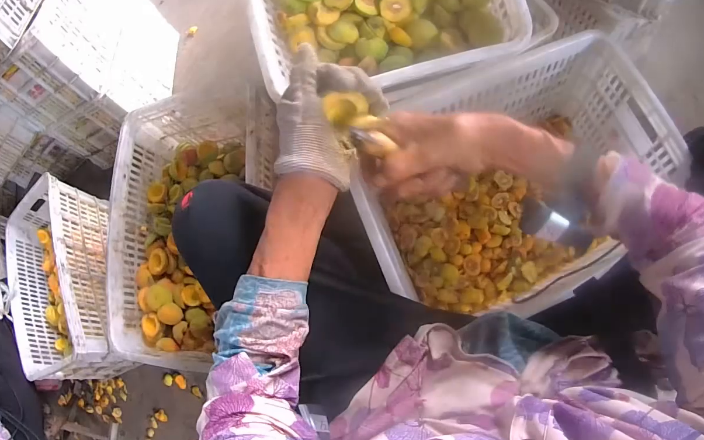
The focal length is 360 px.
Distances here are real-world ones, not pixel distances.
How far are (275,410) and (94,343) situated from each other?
643 mm

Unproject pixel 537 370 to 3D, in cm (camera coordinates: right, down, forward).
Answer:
(17.2, 15.4, 29.3)

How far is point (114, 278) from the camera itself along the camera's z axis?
588 millimetres

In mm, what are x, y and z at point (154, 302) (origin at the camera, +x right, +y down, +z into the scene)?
(-392, 181, 631)

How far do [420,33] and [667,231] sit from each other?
414 millimetres

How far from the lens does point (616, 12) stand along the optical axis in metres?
0.440

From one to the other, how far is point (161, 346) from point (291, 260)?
50.1 cm

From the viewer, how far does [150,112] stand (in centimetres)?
65.6

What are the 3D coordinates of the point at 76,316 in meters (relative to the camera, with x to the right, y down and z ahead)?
(-0.611, 0.249, 0.609)

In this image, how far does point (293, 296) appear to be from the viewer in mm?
321

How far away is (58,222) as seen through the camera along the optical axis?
67.1 centimetres

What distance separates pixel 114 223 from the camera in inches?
24.22

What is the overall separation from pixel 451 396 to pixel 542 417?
125 millimetres

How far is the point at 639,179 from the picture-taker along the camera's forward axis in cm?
23.7

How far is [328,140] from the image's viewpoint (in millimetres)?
307

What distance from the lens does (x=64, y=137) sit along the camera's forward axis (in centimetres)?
84.7
